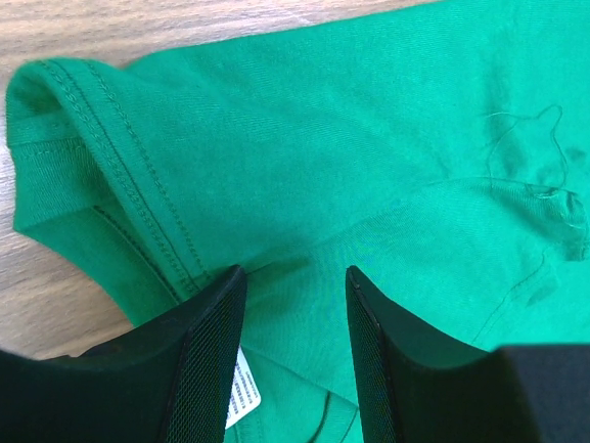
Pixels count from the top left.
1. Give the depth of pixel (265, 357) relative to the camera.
about 164 mm
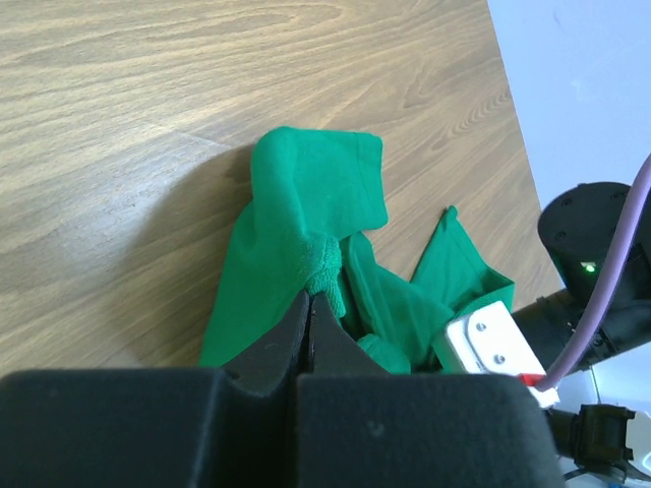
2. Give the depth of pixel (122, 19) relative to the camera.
about 240 mm
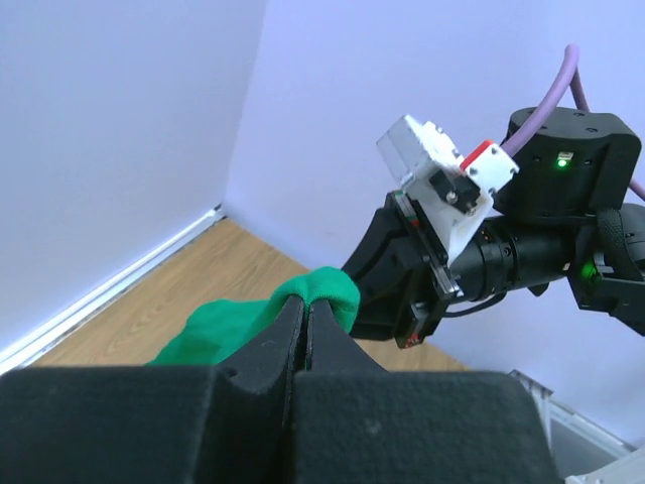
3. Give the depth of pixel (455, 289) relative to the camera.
about 236 mm
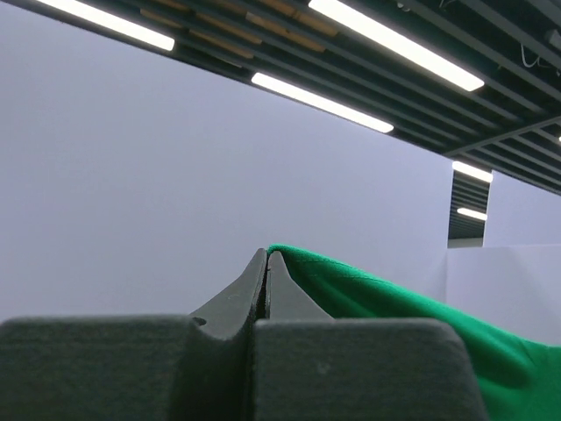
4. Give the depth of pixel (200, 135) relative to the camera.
about 716 mm
